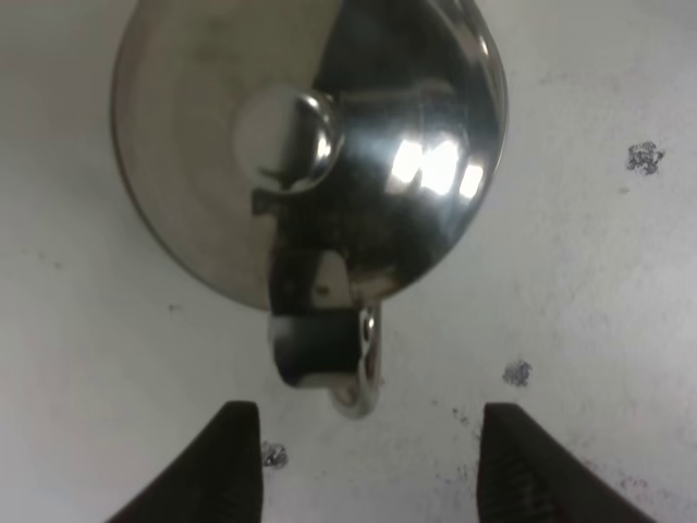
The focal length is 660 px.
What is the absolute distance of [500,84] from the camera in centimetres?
20.1

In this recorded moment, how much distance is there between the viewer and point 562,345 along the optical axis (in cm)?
21.9

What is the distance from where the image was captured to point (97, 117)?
21.7 cm

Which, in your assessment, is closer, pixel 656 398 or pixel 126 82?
pixel 126 82

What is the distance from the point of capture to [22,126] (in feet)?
0.724

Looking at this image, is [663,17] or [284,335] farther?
[663,17]

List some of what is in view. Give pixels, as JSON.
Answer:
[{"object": "loop handle", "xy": [365, 365]}]

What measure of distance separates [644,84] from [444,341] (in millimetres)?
100

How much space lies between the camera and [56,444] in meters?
0.246

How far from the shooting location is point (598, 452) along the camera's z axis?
0.740 feet

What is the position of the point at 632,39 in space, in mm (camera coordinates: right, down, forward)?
(82, -67, 196)

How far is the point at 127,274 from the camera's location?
229 mm

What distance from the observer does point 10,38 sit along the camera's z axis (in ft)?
0.704

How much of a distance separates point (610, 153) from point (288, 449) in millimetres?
147

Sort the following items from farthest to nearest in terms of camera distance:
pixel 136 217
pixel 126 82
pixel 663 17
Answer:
pixel 136 217
pixel 663 17
pixel 126 82

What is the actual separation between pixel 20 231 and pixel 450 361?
154 mm

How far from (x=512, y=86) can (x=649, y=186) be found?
0.052 m

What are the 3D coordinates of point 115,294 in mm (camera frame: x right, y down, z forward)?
(-83, 10, 231)
